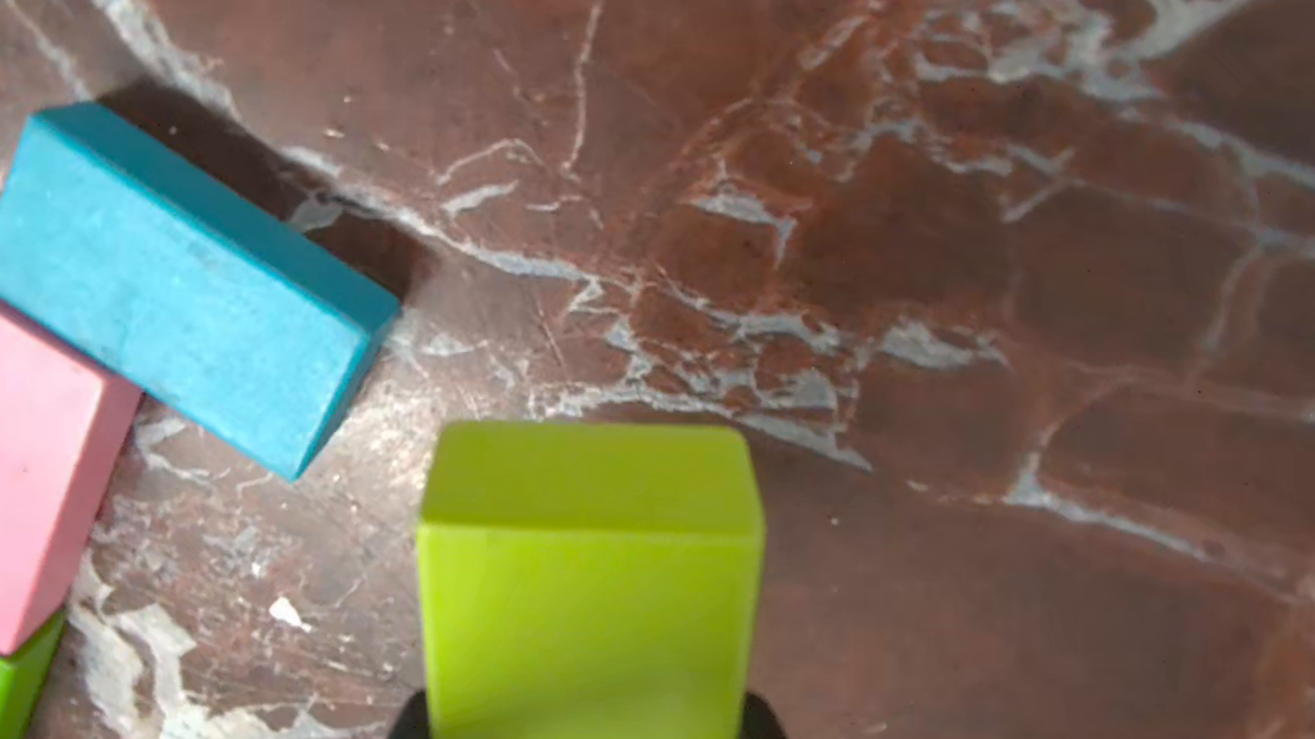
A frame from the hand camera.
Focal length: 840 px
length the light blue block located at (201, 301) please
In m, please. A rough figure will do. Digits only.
0.06

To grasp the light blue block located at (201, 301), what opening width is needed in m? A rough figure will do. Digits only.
0.03

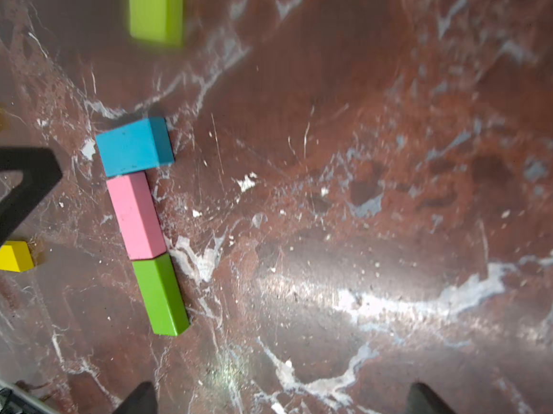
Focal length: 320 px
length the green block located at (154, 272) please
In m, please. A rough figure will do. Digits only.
0.06

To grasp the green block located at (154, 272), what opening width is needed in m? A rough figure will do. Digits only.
0.03

